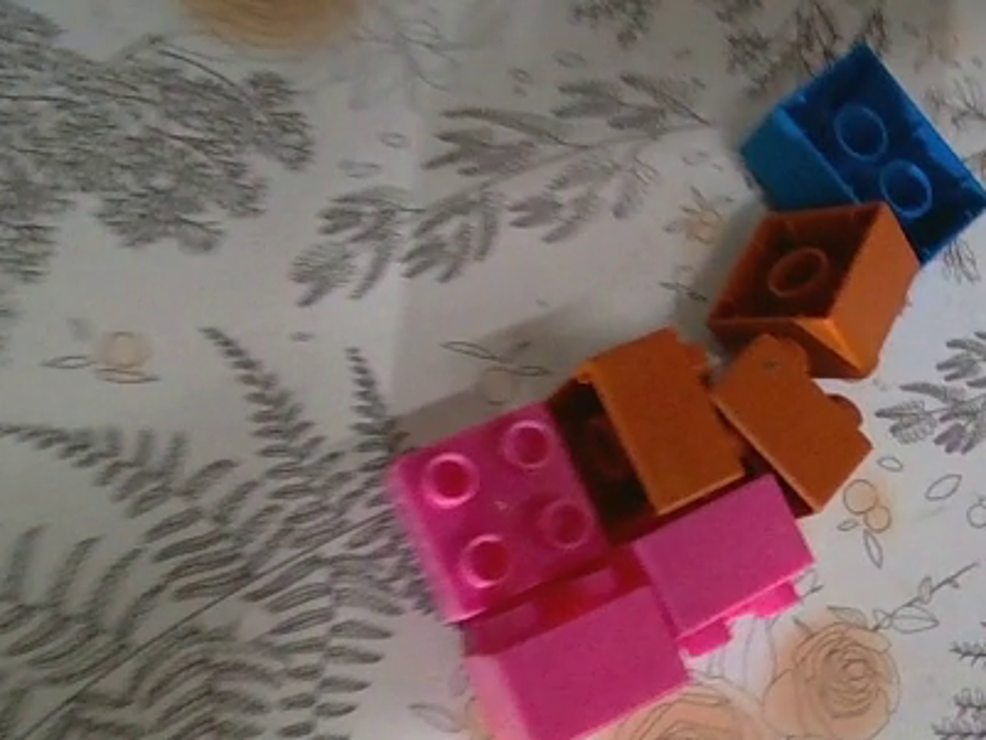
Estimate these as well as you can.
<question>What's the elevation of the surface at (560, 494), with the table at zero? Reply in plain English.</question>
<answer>It's 2.1 cm up.</answer>
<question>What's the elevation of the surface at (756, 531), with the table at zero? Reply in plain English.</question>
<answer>It's 3.1 cm up.</answer>
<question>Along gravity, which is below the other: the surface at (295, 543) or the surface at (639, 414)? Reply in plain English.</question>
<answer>The surface at (295, 543) is lower.</answer>
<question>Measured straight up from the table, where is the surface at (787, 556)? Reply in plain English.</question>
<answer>Its height is 3.2 cm.</answer>
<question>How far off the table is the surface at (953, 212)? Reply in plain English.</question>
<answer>It's 2.0 cm up.</answer>
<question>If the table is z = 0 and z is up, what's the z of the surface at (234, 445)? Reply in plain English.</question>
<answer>Its height is 0.0 cm.</answer>
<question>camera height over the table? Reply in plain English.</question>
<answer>It's 19.0 cm up.</answer>
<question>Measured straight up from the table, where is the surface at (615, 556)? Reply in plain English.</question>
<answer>It's 2.5 cm up.</answer>
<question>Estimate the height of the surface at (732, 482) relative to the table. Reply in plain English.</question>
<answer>Its height is 2.8 cm.</answer>
